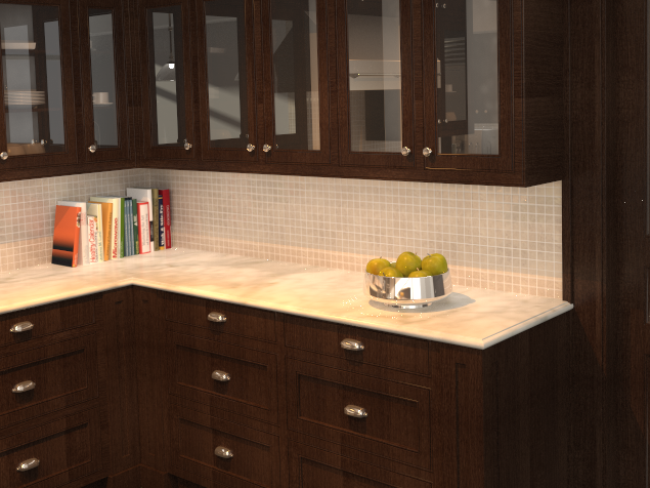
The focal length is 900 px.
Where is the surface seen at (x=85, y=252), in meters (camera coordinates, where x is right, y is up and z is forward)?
(-1.10, -0.04, 4.15)

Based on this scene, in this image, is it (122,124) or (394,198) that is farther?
(122,124)

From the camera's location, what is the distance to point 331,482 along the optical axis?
10.8 ft

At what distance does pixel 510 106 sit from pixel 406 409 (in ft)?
3.44

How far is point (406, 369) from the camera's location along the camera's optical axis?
299 centimetres

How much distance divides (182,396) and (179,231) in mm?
1056

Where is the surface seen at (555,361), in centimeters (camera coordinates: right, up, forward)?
(80, -40, 319)

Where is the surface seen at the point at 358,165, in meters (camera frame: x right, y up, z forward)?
(0.13, 0.29, 3.38)

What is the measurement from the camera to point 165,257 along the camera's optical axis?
4.29 meters

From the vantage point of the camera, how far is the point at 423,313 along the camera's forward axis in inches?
122

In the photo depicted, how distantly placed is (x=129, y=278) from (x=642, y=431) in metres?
2.08

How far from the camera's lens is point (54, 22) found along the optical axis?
12.4 feet

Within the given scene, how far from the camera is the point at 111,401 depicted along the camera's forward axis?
12.5ft

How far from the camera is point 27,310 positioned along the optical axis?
137 inches

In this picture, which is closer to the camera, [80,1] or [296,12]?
[296,12]

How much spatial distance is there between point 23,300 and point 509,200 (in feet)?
6.14

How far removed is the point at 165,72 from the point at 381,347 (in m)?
1.73

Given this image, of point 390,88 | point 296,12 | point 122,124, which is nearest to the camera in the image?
point 390,88

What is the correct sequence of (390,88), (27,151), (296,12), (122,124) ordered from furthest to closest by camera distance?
(122,124)
(27,151)
(296,12)
(390,88)

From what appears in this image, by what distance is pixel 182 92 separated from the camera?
395 cm

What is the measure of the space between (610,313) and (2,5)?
2635 millimetres

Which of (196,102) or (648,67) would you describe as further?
(196,102)

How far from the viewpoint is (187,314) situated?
3657 millimetres
